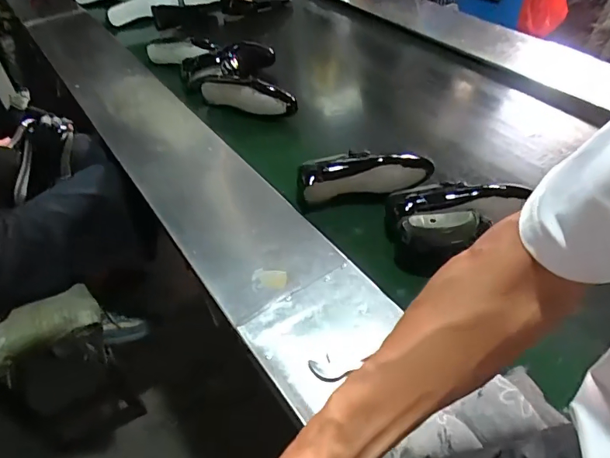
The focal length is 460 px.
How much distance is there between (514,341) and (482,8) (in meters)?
2.62

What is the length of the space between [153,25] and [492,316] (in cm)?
169.6

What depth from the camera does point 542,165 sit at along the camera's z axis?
3.207ft

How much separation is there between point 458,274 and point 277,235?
1.810 feet

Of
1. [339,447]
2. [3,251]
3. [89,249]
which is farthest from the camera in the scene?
[89,249]

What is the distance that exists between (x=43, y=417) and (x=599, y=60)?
5.909 feet

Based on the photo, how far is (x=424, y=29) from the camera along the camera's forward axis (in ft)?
6.12

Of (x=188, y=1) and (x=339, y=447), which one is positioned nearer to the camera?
(x=339, y=447)

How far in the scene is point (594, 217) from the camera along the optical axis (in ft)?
0.94

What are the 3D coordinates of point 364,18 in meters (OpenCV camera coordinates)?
(0.198, -0.703, 1.540)

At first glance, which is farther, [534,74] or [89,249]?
[534,74]

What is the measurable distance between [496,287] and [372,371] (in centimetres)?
11.0

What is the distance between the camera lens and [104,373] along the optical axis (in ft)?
4.08

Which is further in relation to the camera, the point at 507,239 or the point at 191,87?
the point at 191,87

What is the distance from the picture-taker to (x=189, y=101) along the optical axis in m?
1.26

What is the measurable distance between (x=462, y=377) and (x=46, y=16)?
2151mm

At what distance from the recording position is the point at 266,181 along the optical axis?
962mm

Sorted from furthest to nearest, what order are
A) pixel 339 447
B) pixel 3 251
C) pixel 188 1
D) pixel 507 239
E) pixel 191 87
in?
pixel 188 1 → pixel 191 87 → pixel 3 251 → pixel 507 239 → pixel 339 447

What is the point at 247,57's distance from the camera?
1275 mm

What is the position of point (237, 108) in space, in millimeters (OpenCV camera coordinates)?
(-174, -309, 1182)

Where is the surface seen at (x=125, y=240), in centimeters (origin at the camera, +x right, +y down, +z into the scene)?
(-44.5, 2.8, 114.4)

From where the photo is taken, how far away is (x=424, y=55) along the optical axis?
4.183 ft

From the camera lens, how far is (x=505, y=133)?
3.506 feet
